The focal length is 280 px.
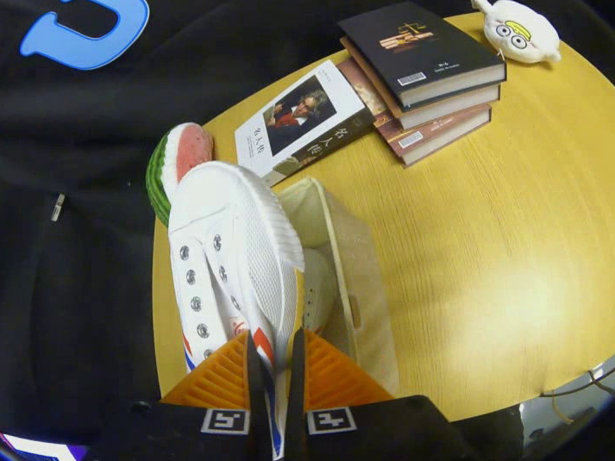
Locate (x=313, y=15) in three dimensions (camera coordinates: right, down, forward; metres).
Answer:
(0.034, -0.604, 0.497)

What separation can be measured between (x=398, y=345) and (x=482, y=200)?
0.823ft

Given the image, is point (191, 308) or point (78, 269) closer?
point (191, 308)

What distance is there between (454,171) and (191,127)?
553 millimetres

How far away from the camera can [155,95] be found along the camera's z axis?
60.8 centimetres

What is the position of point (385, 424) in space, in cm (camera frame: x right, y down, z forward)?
(2.4, 6.3, 6.0)

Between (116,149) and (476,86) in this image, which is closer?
(476,86)

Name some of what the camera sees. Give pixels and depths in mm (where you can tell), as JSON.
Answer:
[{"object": "open beige storage box", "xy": [361, 282]}, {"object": "single book", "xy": [301, 118], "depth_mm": 443}, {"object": "round wooden table", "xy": [521, 247], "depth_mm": 290}, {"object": "watermelon-slice toy", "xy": [176, 161], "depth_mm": 511}, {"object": "white canvas shoe", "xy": [228, 247], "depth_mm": 137}, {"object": "white plush toy", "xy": [517, 30]}]

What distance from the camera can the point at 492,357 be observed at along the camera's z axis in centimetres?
26.8

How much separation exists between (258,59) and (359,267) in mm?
661

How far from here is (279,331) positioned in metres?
0.125

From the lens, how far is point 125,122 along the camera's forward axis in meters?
0.648

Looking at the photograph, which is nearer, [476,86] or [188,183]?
[188,183]

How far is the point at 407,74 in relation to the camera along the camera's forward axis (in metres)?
0.295

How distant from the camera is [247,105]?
64.8 cm

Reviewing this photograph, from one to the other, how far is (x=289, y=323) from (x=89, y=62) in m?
0.821

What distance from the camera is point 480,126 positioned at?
1.148 feet

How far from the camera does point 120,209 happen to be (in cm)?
86.6
